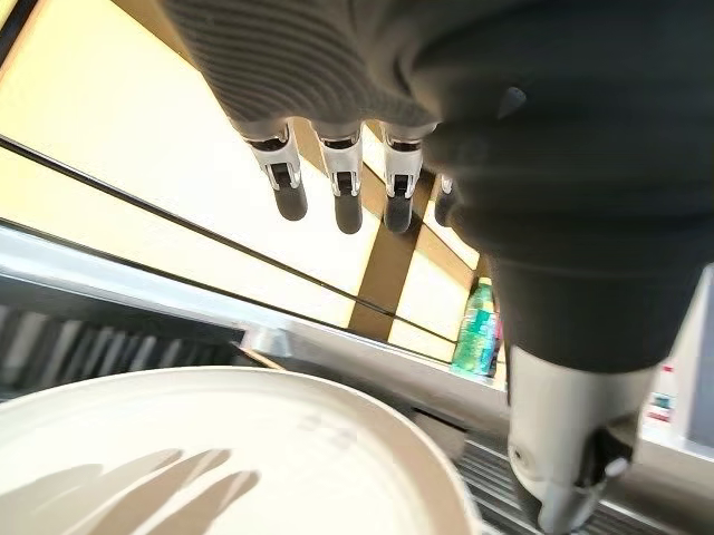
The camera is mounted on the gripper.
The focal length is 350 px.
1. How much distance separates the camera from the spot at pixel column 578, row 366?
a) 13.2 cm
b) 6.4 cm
b
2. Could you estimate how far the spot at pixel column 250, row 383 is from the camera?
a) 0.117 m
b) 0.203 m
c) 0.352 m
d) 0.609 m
b
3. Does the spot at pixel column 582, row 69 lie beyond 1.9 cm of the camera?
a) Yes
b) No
a
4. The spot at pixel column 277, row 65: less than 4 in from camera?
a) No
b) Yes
b
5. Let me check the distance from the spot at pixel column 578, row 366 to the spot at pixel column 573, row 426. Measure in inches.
0.6 in.
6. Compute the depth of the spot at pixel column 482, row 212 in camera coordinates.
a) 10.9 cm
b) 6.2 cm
b
